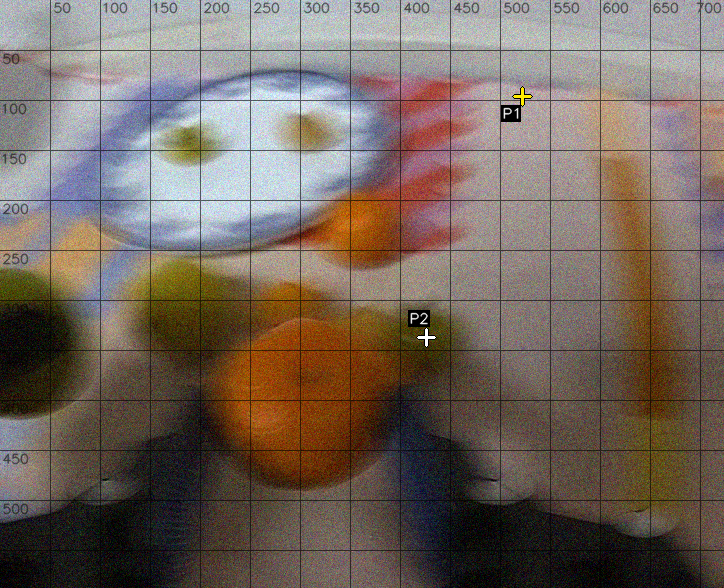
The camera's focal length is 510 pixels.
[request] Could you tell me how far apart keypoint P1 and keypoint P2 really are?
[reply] 9.5 in
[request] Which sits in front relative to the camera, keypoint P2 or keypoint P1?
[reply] Keypoint P2
